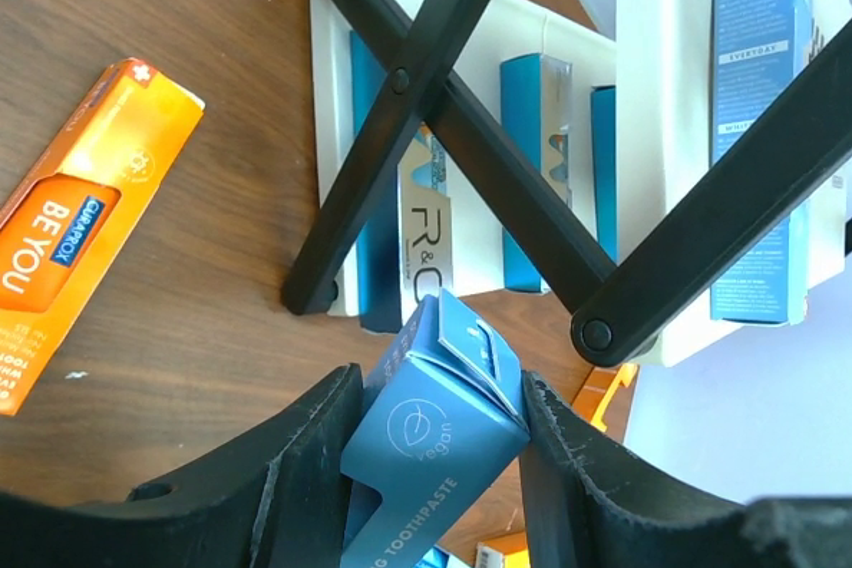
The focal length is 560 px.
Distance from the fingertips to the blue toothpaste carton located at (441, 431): three centimetres.
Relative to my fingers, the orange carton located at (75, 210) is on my left.
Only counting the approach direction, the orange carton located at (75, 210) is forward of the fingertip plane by ten centimetres.
